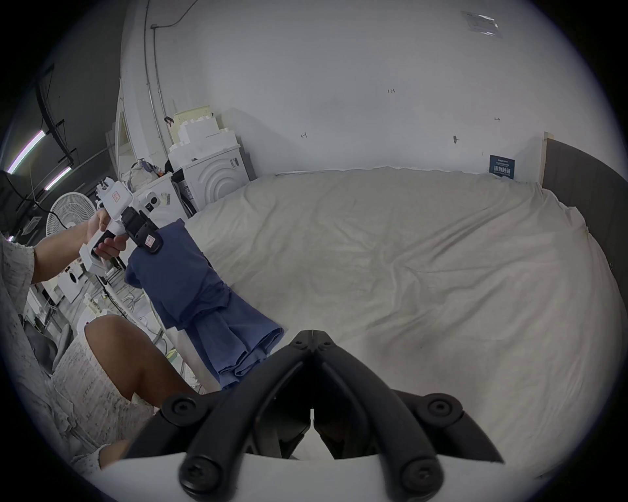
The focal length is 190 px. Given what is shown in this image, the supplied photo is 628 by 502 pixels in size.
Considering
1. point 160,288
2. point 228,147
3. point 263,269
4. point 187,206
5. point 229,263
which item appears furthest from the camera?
point 228,147

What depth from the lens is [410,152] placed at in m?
0.88

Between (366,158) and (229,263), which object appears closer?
(229,263)

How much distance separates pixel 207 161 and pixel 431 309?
151.9 centimetres

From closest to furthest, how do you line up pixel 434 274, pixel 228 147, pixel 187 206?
1. pixel 434 274
2. pixel 187 206
3. pixel 228 147

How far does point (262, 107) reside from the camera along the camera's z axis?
3.728 ft

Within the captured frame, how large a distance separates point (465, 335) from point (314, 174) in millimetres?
1070

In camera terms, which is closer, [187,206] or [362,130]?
[362,130]

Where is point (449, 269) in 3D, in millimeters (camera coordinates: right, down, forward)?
(247, 34, 281)

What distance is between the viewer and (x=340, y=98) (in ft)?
2.87

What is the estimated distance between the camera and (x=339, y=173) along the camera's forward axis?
3.155 ft

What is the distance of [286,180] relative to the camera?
104.7 centimetres

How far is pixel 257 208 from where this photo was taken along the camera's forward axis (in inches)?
29.49

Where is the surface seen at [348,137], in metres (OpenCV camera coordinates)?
(0.216, -0.717, 1.021)

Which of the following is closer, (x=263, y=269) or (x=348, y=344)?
(x=348, y=344)

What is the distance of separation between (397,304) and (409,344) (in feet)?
0.23

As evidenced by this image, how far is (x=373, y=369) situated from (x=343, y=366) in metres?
0.18

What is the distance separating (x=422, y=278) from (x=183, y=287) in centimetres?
40.4

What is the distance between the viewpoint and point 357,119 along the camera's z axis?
0.92 m

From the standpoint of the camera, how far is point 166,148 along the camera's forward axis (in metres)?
1.39

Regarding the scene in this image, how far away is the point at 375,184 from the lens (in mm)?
692

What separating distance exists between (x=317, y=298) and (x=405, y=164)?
1024 millimetres

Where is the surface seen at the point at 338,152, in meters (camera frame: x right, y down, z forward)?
(0.160, -0.656, 1.116)
